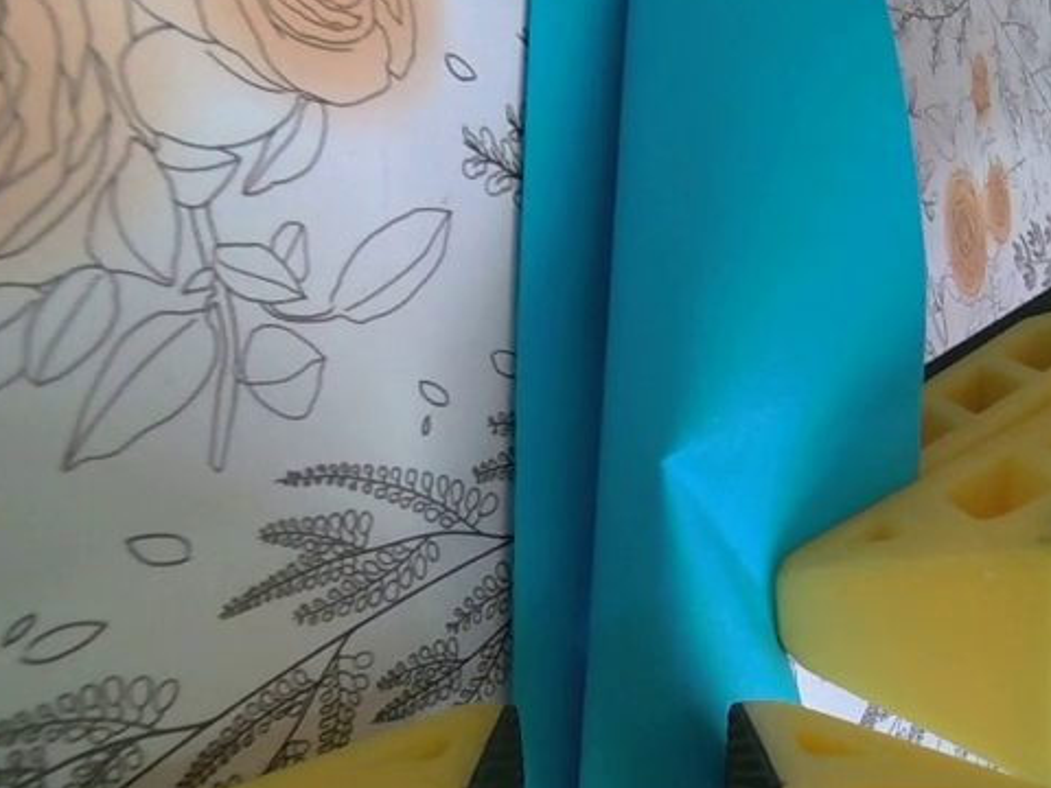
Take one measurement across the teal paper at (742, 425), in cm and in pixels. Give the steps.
True size ≈ 4.0 cm
Edge pixels: (605, 417), (915, 437)
Apparent size = √((915 − 605)² + (437 − 417)²) = 311 px
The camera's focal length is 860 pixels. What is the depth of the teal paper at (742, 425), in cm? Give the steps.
Depth = focal length × true size / apparent size = 860 × 4.0 / 311 = 11.1 cm
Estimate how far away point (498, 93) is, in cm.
11.0
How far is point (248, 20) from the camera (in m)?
0.08
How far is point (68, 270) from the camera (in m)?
0.07
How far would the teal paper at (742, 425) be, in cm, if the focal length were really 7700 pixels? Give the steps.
Depth = focal length × true size / apparent size = 7700 × 4.0 / 311 = 99.0 cm
